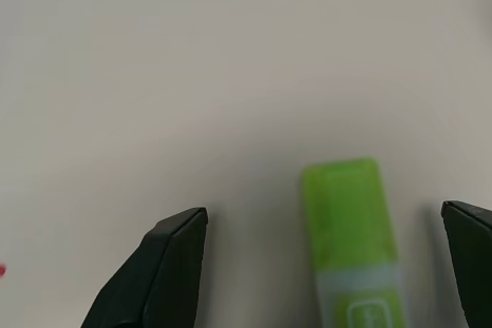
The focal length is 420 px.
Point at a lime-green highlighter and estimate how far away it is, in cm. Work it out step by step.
Location: (359, 277)
Endpoints: (314, 277), (398, 265)
Apparent span = √((398 - 314)² + (277 - 265)²) = 85 px
Actual span ≈ 2.4 cm
Distance from the camera = focal length · actual span / apparent span = 420 · 2.4 / 85 = 11.9 cm
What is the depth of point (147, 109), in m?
0.144
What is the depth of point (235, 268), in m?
0.129
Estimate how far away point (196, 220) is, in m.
0.116
